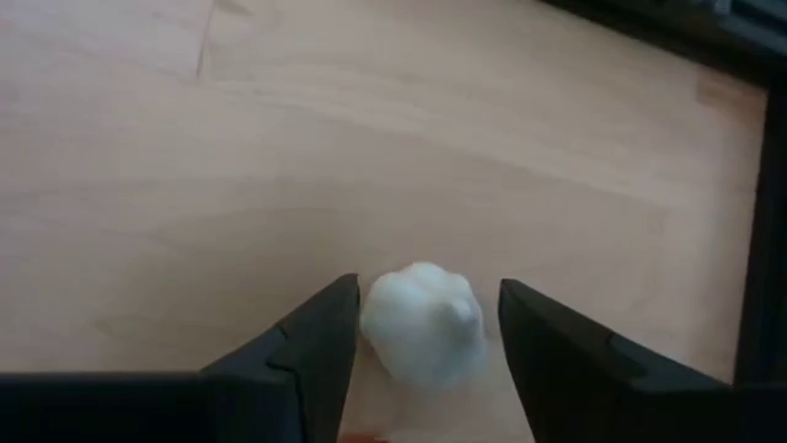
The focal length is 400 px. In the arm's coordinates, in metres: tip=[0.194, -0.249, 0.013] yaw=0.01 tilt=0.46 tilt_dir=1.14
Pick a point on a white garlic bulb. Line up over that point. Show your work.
White garlic bulb: at (423, 323)
Going straight down, the gripper lands at: (421, 288)
Error right in the image: about 0.001 m
Error up in the image: about -0.010 m
Image right, in the arm's axes = (cos(yaw), sin(yaw)) = (cos(0.01), sin(0.01)) = (1.000, 0.010)
Image up, in the arm's axes = (-sin(yaw), cos(yaw)) = (-0.010, 1.000)
Move = error right * image right + error up * image up = 0.001 * (1.000, 0.010) + (-0.010) * (-0.010, 1.000) = (0.001, -0.010) m
Goal = tip + move = (0.194, -0.249) + (0.001, -0.010) = (0.195, -0.259) m
Distance to move = sqrt(0.001^2 + (-0.010)^2) = 0.010 m
Lined up to begin with (within 0.02 m)? 0.010 < 0.02, so yes
